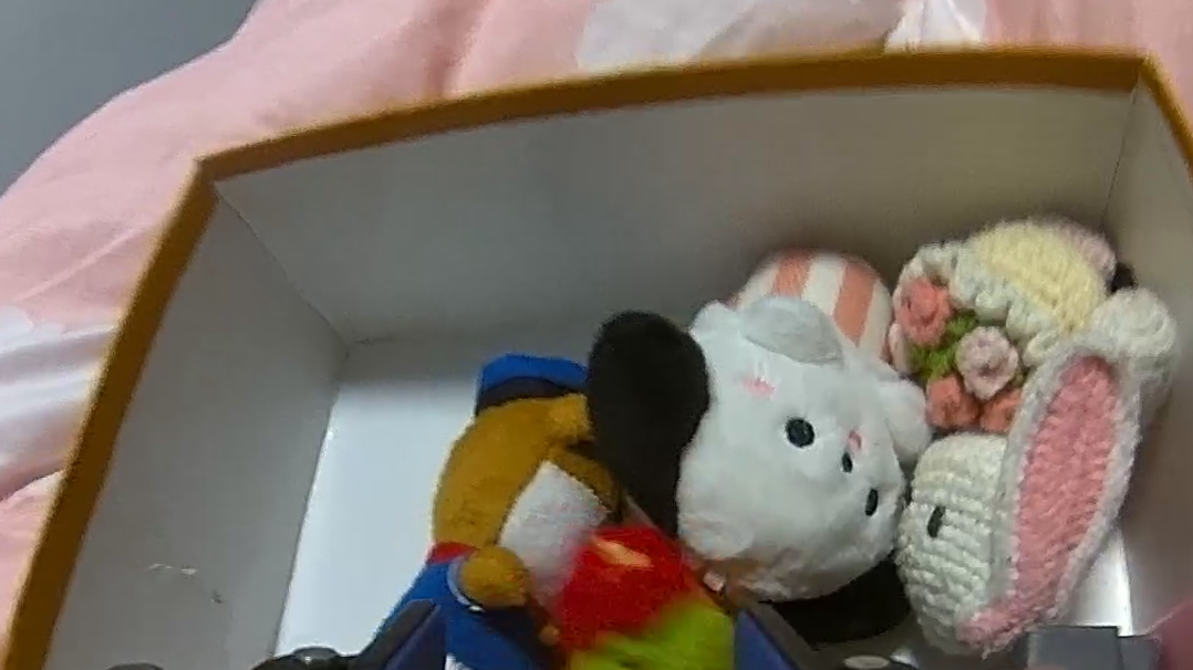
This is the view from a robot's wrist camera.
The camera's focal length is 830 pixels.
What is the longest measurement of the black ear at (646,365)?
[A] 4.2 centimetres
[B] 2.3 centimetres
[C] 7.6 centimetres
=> [A]
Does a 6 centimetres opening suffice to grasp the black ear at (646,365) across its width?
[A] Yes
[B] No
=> [A]
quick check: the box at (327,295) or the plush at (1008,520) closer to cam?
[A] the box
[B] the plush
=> [B]
